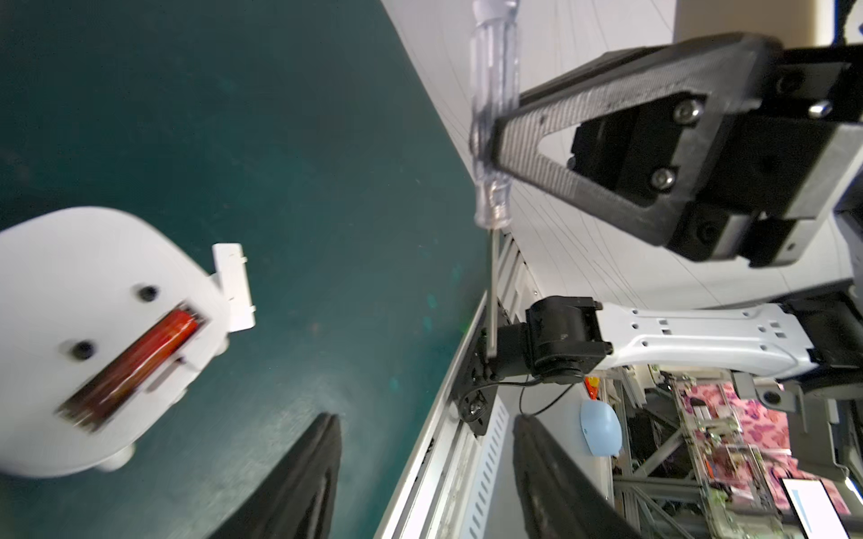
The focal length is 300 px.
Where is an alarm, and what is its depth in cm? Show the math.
Pixel: (70, 289)
Opposite edges: (127, 213), (127, 461)
Size in pixels = 461 − 213 = 248 px
True size ≈ 11.0 cm
Distance = focal length × true size ÷ size in pixels = 300 × 11.0 ÷ 248 = 13.3 cm
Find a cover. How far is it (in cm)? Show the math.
Pixel: (234, 284)
Opposite edges: (224, 243), (239, 330)
Size in pixels = √((239 − 224)² + (330 − 243)²) = 88 px
True size ≈ 5.7 cm
Distance = focal length × true size ÷ size in pixels = 300 × 5.7 ÷ 88 = 19.4 cm
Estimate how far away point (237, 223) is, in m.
0.22
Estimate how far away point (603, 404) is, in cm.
65.9
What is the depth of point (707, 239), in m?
0.10
